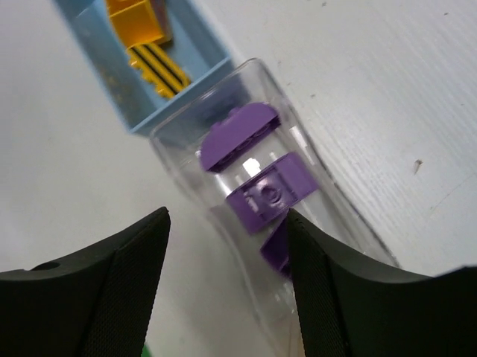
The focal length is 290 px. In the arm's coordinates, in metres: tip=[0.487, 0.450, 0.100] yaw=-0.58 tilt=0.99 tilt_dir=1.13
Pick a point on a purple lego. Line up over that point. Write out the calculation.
Purple lego: pixel (231, 137)
Where the gripper would land: (245, 213)
Offset right in the image ~ -0.008 m
Offset up in the image ~ 0.050 m
Image right, in the arm's axes = (cos(yaw), sin(yaw)) = (cos(-0.58), sin(-0.58)) = (0.836, -0.548)
Image up, in the arm's axes = (-sin(yaw), cos(yaw)) = (0.548, 0.836)
Move = offset right * image right + offset up * image up = -0.008 * (0.836, -0.548) + 0.050 * (0.548, 0.836) = (0.021, 0.046) m
Goal = tip + move = (0.487, 0.450) + (0.021, 0.046) = (0.508, 0.496) m
Distance to move = sqrt(0.021**2 + 0.046**2) = 0.051 m
Lined up to begin with (within 0.02 m)? 0.051 >= 0.02, so no
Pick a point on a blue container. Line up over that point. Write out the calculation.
Blue container: pixel (196, 50)
Where the gripper would land: (245, 213)
Offset right in the image ~ -0.044 m
Offset up in the image ~ 0.130 m
Image right, in the arm's axes = (cos(yaw), sin(yaw)) = (cos(-0.58), sin(-0.58)) = (0.836, -0.548)
Image up, in the arm's axes = (-sin(yaw), cos(yaw)) = (0.548, 0.836)
Move = offset right * image right + offset up * image up = -0.044 * (0.836, -0.548) + 0.130 * (0.548, 0.836) = (0.034, 0.133) m
Goal = tip + move = (0.487, 0.450) + (0.034, 0.133) = (0.521, 0.583) m
Distance to move = sqrt(0.034**2 + 0.133**2) = 0.137 m
Lined up to begin with (within 0.02 m)? 0.137 >= 0.02, so no
